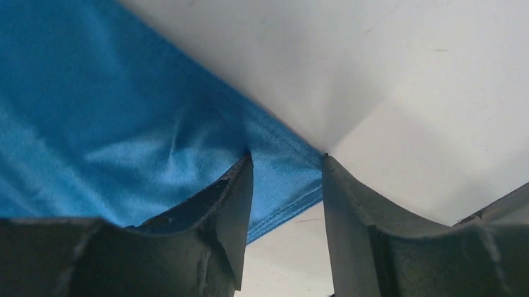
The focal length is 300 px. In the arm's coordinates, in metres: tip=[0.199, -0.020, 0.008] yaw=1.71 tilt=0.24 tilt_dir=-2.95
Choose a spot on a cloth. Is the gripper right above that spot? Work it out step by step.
Cloth: pixel (120, 127)
Going straight down, the gripper lands at: (287, 160)
Offset right in the image ≈ -0.075 m
Offset up in the image ≈ 0.021 m
Image right, in the arm's axes = (cos(yaw), sin(yaw)) = (cos(1.71), sin(1.71)) = (-0.139, 0.990)
Image up, in the arm's axes = (-sin(yaw), cos(yaw)) = (-0.990, -0.139)
Move = offset right × image right + offset up × image up = -0.075 × (-0.139, 0.990) + 0.021 × (-0.990, -0.139) = (-0.010, -0.077) m
New position = tip + move = (0.199, -0.020) + (-0.010, -0.077) = (0.189, -0.097) m
Length of the move = √((-0.010)² + (-0.077)²) = 0.078 m
Lined up (within 0.02 m)? 0.078 ≥ 0.02, so no
